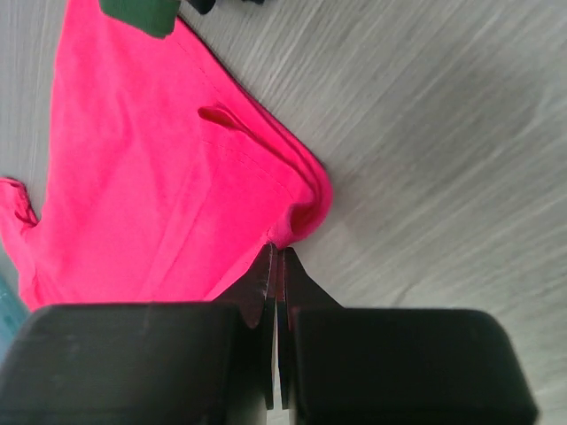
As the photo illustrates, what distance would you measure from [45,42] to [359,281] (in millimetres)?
339

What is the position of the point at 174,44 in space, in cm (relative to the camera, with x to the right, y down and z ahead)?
(-7.1, -10.8, 22.1)

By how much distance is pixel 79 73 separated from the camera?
0.28 meters

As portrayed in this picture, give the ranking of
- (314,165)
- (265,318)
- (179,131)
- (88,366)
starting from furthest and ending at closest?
(179,131) > (314,165) > (265,318) > (88,366)

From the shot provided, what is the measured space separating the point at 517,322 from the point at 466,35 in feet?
0.42

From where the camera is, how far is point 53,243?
1.261 ft

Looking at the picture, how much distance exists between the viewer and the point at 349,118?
172 millimetres

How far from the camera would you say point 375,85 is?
0.526ft

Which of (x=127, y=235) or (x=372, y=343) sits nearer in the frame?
(x=372, y=343)

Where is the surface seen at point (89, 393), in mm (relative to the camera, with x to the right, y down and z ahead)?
(-17, 16, 30)

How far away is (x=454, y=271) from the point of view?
0.546ft

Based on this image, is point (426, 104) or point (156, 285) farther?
point (156, 285)

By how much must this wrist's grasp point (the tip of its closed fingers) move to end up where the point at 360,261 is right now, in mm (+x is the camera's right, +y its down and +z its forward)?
(45, 10, 45)

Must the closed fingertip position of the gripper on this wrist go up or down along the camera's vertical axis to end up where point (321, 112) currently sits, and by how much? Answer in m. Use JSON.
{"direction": "up", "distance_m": 0.069}

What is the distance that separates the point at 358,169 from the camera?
0.584ft

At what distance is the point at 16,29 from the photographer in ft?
1.08

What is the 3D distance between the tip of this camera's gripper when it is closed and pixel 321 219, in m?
0.06

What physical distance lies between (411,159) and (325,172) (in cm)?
4.6

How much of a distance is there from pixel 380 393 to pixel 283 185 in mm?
179

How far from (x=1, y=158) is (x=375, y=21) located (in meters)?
0.52

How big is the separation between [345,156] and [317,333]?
0.15m

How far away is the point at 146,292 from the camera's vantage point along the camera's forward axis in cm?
32.3

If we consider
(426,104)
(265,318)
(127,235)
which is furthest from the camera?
(127,235)

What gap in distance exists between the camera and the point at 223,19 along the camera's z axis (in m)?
0.20

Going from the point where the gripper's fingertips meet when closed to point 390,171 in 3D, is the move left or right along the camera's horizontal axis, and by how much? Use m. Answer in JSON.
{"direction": "right", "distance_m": 0.054}

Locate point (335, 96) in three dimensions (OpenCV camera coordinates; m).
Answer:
(0.025, -0.057, 0.173)

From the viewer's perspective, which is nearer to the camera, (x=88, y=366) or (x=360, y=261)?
(x=88, y=366)
